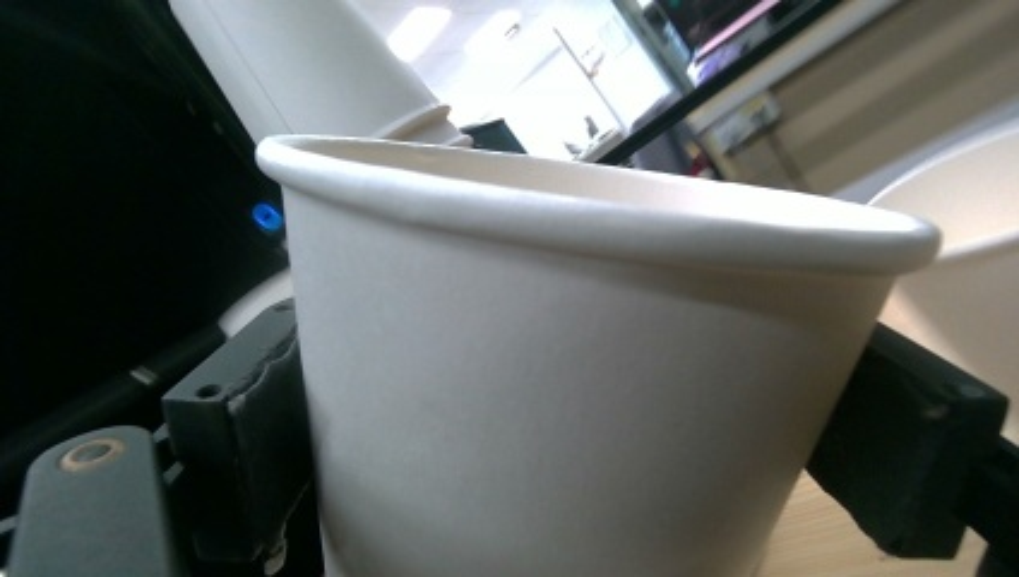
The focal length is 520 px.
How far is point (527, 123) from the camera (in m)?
4.64
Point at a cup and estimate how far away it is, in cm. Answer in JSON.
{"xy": [577, 385], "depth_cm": 5.0}
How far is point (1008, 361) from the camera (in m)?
0.18
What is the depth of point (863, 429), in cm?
7.1
